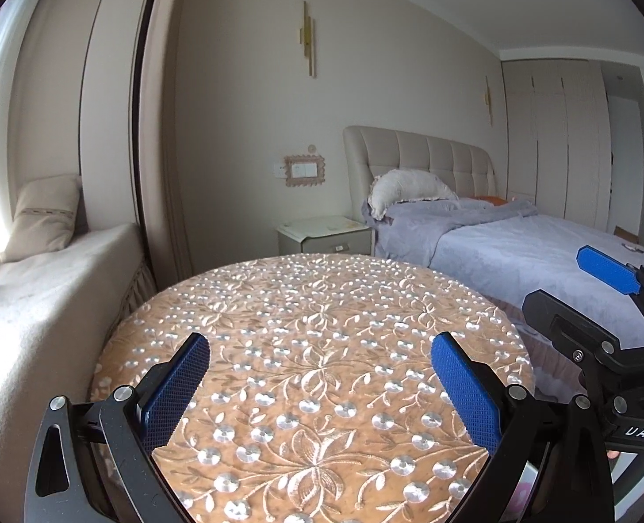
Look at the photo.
how much deeper in the frame is the point at column 460, row 59 than the point at column 281, row 360
=> around 160.5 cm
how much deeper in the frame is the point at column 282, row 135 than the point at column 283, row 323
=> around 105.0 cm
how much deeper in the frame is the point at column 316, row 62 than the round counter at pixel column 318, row 342
=> around 102.6 cm
how much deeper in the frame is the point at column 396, row 196 than the point at column 477, row 353
=> around 124.4 cm
what is distance between the point at column 477, row 353 and the round counter at pixel column 318, row 342
=> around 25.5 cm
